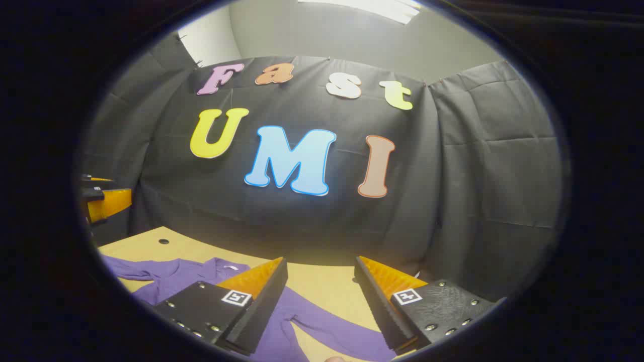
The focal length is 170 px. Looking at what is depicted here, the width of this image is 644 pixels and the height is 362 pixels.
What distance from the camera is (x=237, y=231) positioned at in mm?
614

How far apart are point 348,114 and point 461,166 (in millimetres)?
624

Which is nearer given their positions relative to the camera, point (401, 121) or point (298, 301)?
point (298, 301)

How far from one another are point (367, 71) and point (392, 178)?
31.15 inches

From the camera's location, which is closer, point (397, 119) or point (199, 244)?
point (199, 244)

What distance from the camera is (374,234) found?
2.237ft

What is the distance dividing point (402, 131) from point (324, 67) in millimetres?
647

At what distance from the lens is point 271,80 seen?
703mm

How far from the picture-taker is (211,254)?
0.490m

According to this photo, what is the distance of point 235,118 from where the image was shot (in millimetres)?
648

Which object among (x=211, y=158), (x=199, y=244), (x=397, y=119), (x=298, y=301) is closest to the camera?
(x=298, y=301)

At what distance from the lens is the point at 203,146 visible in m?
0.614

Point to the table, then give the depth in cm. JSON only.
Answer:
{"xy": [322, 286], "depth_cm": 45.0}

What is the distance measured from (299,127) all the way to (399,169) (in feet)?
1.674

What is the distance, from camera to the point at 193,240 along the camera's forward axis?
540 mm

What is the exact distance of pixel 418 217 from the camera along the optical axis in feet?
2.156

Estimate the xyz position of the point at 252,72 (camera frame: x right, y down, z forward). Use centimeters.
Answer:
(-43.8, -80.0, 69.9)

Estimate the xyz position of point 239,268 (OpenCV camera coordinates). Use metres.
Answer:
(-0.306, 0.347, 0.458)
